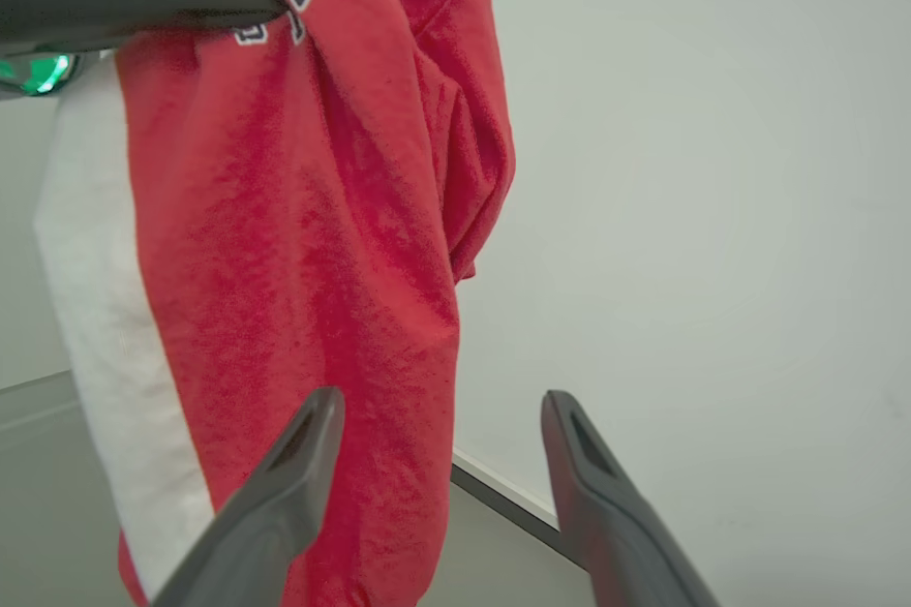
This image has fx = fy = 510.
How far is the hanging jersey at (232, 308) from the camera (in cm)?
12.4
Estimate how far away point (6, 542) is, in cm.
70.1
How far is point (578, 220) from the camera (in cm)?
67.0
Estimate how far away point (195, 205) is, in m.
0.12
